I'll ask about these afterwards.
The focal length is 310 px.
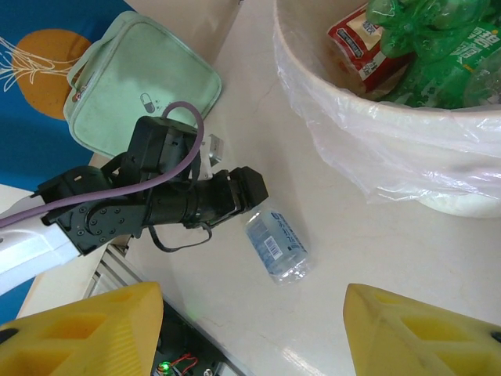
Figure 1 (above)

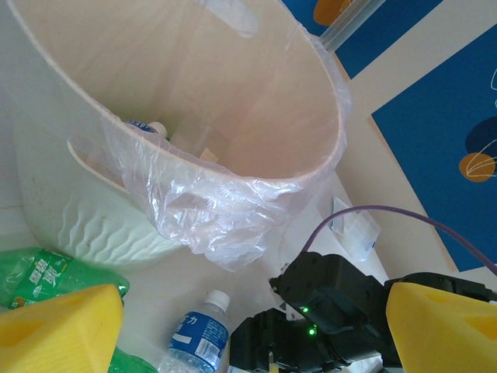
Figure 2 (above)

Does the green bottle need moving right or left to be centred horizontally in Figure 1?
Left

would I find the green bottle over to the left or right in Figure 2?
Left

